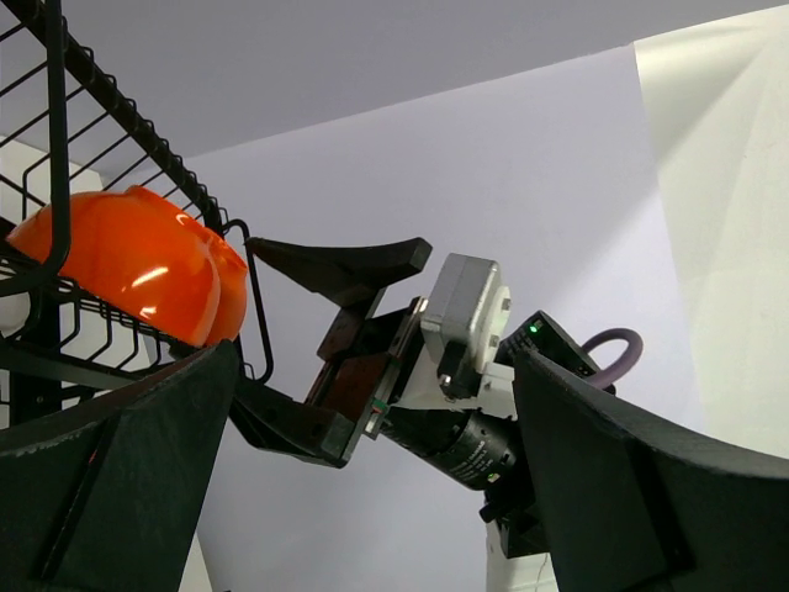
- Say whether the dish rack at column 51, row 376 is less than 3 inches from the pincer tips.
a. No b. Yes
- a. No
